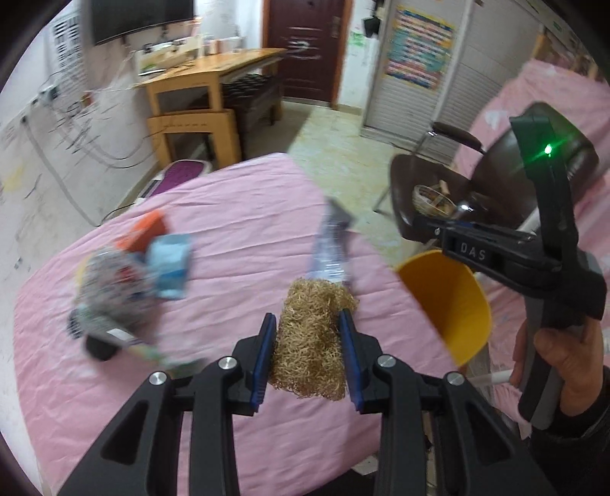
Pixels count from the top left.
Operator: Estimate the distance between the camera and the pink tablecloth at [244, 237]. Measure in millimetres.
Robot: 252 mm
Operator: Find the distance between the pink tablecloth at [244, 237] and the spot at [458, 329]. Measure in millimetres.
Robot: 467 mm
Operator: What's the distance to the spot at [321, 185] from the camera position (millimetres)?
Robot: 1447 mm
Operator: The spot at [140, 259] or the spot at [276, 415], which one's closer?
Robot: the spot at [276, 415]
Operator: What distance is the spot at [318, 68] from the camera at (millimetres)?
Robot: 1882 mm
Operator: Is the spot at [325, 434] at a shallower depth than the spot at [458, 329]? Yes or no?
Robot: yes
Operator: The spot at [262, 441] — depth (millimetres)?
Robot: 145 mm
